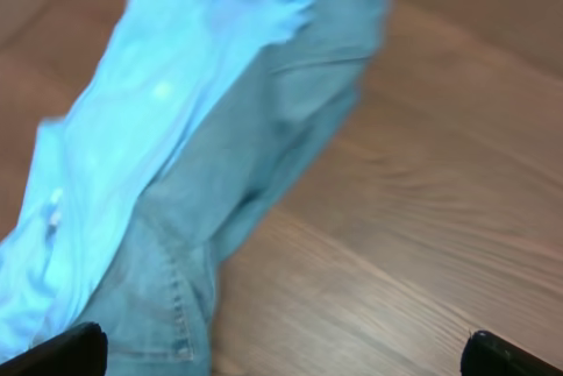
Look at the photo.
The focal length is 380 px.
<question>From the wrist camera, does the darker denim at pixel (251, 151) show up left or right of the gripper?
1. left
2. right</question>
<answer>1.</answer>
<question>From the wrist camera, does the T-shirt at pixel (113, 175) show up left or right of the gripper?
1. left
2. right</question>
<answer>1.</answer>
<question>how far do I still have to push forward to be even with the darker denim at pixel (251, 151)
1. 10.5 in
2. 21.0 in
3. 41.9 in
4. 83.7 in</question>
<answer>1.</answer>
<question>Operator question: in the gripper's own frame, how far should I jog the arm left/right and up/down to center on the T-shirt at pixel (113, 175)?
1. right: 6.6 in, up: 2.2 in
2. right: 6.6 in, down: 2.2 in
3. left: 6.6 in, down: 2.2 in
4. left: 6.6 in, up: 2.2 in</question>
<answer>3.</answer>
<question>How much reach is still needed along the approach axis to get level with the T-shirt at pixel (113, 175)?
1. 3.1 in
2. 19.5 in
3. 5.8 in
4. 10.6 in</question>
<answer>4.</answer>
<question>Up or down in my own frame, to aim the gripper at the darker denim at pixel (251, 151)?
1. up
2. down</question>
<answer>2.</answer>
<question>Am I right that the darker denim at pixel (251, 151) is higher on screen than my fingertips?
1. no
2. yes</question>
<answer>2.</answer>
